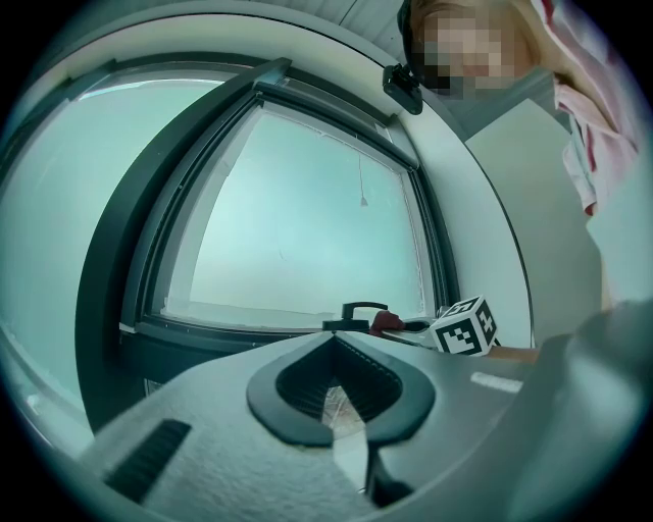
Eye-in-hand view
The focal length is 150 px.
Going straight from point (266, 271) to the cloth near (388, 322) covers 27.4 cm.
The direct distance between point (437, 195) and point (371, 291) works out to 59.0 cm.
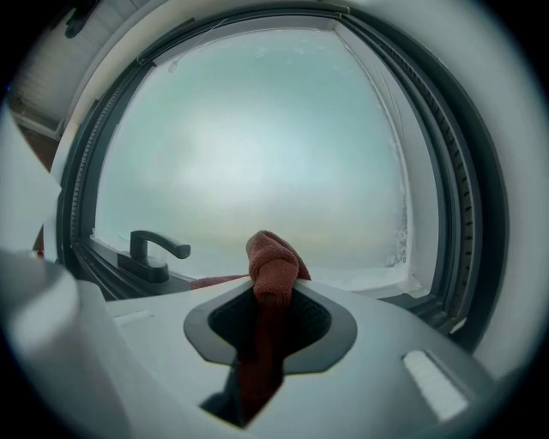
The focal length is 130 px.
Going straight from point (340, 227) to the red cloth near (273, 257) covers 9.3 cm.
The direct distance between point (273, 105) and point (310, 153) works out to 9.9 cm.
